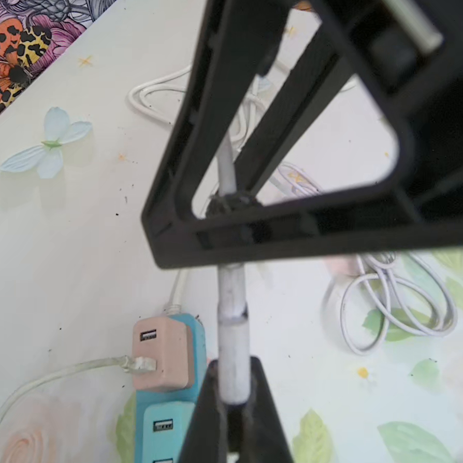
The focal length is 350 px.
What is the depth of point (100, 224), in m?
0.381
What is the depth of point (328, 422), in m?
0.262
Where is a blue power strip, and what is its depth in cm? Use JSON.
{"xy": [163, 411], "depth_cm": 21.5}
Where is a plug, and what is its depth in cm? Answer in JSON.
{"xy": [163, 338], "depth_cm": 23.3}
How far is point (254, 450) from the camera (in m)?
0.066
